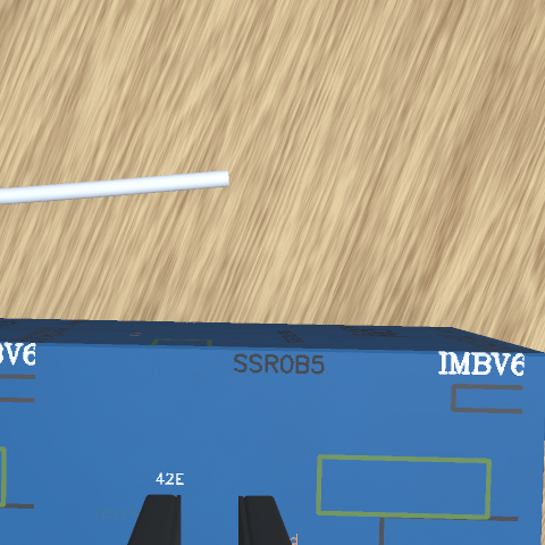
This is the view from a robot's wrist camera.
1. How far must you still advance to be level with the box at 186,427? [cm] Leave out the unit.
3.9
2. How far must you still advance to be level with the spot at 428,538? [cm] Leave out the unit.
3.9
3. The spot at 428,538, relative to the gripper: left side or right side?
right
